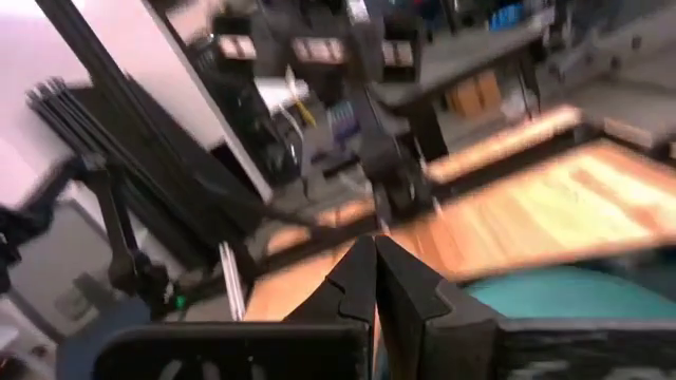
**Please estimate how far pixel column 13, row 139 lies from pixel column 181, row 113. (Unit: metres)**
Approx. 1.31 m.

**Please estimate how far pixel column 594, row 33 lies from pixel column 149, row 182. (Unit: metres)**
Approx. 4.26 m.

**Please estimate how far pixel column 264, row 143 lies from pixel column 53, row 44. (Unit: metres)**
Approx. 1.97 m.

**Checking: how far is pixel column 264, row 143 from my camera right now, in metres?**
Approx. 3.80 m.

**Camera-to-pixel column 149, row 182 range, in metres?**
Approx. 2.82 m.

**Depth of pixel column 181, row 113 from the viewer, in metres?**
Approx. 3.43 m.

